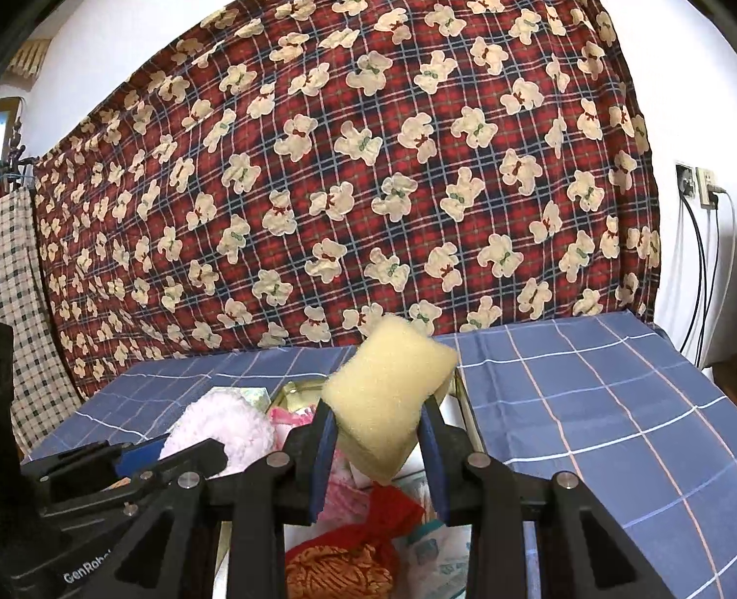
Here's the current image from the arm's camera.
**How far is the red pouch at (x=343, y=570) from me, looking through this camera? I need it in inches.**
About 4.4 inches

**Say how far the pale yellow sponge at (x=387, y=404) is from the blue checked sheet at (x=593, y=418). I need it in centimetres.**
About 26.6 centimetres

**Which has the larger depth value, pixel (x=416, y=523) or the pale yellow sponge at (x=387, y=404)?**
Pixel (x=416, y=523)

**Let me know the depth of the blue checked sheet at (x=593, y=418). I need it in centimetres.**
About 22.7 centimetres

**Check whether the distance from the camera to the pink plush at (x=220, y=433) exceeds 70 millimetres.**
Yes

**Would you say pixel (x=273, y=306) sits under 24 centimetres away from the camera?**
No

